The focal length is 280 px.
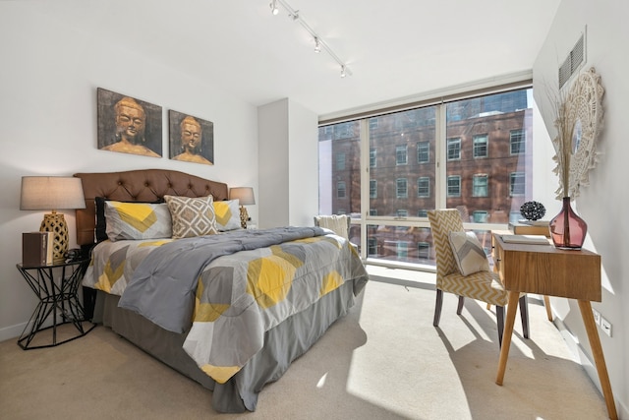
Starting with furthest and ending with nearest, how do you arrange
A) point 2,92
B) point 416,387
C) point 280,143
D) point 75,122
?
point 280,143
point 75,122
point 2,92
point 416,387

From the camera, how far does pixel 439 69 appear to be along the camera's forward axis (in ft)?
10.2

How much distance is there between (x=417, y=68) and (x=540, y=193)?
6.21ft

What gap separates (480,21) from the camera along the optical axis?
229 cm

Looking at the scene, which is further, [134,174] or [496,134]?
[496,134]

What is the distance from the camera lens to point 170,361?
1631mm

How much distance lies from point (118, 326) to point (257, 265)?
1.37m

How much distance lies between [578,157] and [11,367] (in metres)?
3.70

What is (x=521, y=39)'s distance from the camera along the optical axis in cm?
255

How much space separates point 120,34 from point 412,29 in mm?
2574

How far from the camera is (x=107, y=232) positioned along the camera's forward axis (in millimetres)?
2258

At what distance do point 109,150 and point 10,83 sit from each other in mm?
745

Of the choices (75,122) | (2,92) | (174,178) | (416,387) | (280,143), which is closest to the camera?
(416,387)

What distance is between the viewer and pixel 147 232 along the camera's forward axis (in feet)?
7.64

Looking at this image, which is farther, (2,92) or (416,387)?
(2,92)

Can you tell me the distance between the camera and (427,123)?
3.88 m

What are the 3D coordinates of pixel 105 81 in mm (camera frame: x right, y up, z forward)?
(-1928, 1188, 2561)

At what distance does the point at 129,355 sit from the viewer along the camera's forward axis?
182cm

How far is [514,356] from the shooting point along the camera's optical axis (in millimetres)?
1805

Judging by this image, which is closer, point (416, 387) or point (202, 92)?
point (416, 387)

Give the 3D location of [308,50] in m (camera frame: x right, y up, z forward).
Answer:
(-0.06, 1.57, 2.73)

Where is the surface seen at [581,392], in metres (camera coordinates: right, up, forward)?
(1.40, -0.96, 1.46)

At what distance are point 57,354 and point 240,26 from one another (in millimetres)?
2773
